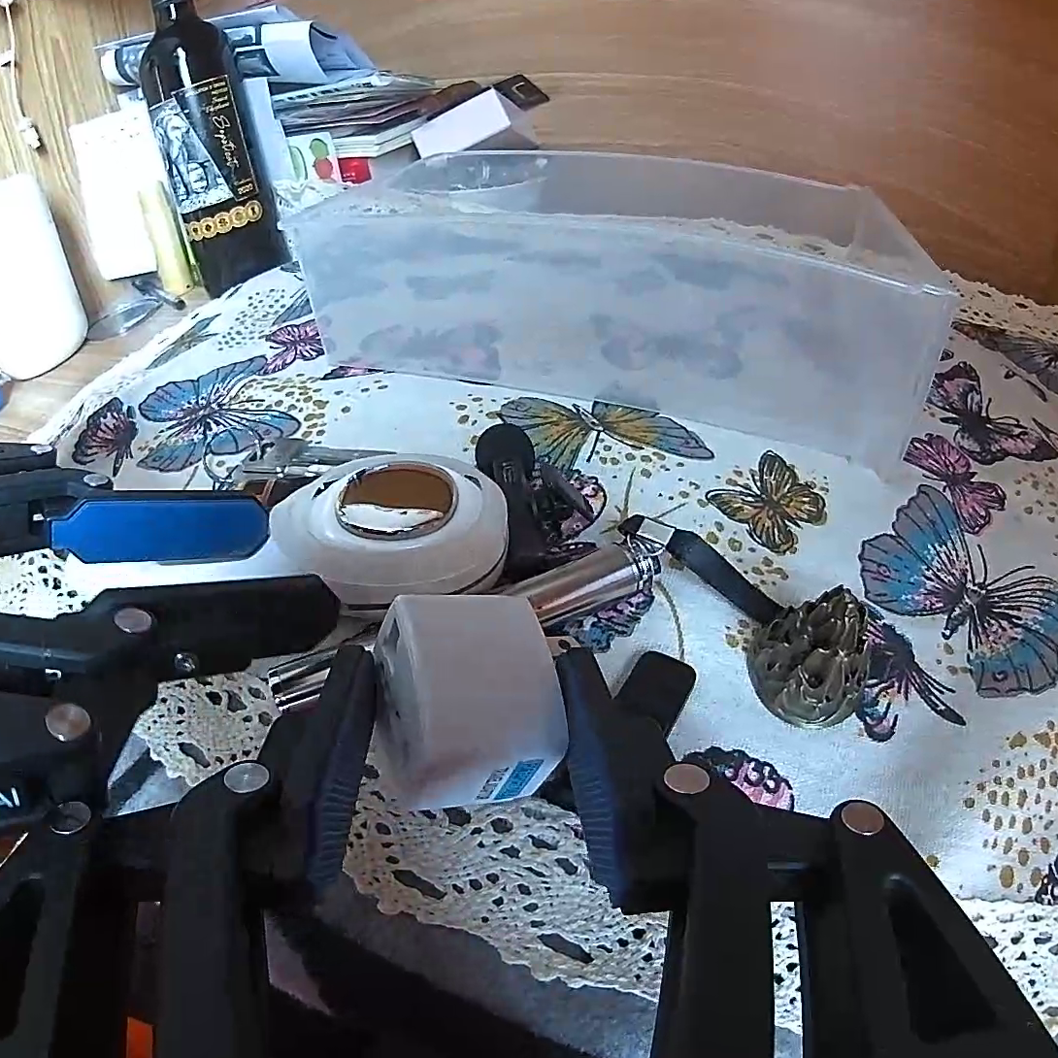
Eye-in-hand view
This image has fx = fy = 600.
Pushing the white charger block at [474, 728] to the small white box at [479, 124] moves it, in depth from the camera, farther
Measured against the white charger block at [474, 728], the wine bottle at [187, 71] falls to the left in the image.
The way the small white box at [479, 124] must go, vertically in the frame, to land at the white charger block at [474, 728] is down.
